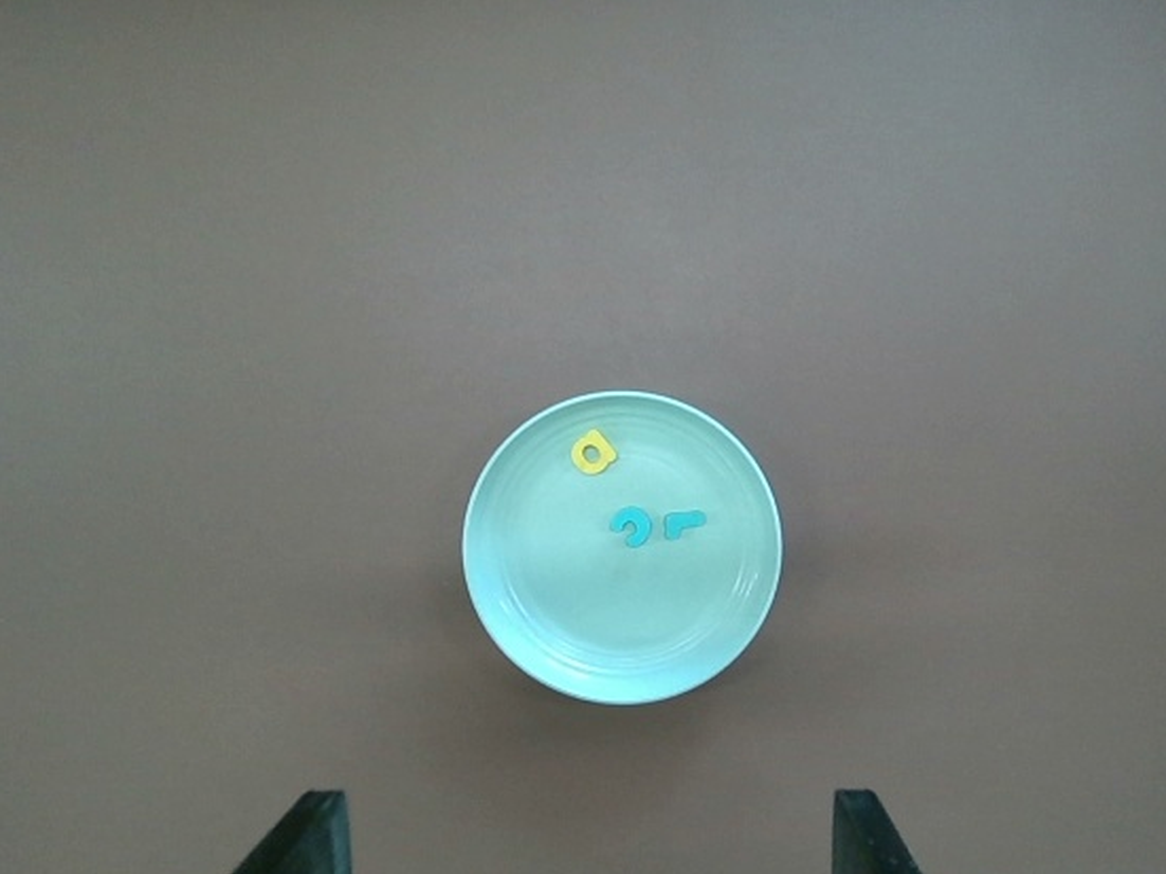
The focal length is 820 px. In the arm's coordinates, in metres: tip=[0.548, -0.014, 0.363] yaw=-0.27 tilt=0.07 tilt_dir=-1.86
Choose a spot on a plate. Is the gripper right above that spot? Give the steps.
Plate: at (623, 521)
Spot straight below the gripper: (630, 508)
Gap right in the picture ≈ -0.005 m
Gap up in the picture ≈ -0.009 m
Picture right, in the arm's axes = (cos(yaw), sin(yaw)) = (cos(-0.27), sin(-0.27)) = (0.964, -0.267)
Picture up, in the arm's axes = (-sin(yaw), cos(yaw)) = (0.267, 0.964)
Move = gap right * picture right + gap up * picture up = -0.005 * (0.964, -0.267) + (-0.009) * (0.267, 0.964) = (-0.007, -0.007) m
Goal = tip + move = (0.548, -0.014) + (-0.007, -0.007) = (0.541, -0.021) m
Distance to move = sqrt((-0.007)^2 + (-0.007)^2) = 0.010 m
Lined up (within 0.02 m)? 0.010 < 0.02, so yes
